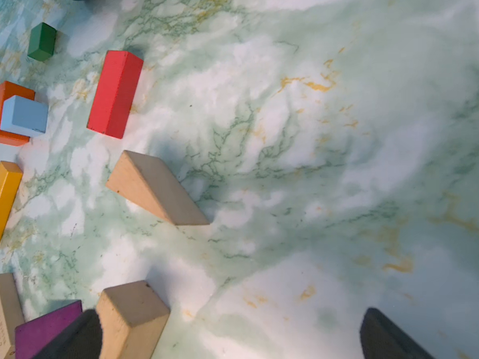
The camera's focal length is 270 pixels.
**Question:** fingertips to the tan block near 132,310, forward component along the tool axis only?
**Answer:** 3.5 cm along the approach axis.

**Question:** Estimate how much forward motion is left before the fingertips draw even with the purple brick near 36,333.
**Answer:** That'd be 6.6 cm.

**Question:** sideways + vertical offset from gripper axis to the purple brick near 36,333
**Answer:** The gripper should go 14.2 cm to the left and 10.5 cm down.

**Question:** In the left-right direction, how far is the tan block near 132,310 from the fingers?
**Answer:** About 5.0 cm to the left, I think.

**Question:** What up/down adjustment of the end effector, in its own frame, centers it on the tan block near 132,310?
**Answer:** In the gripper frame, the vertical correction needed to align with the tan block near 132,310 is 4.0 cm down.

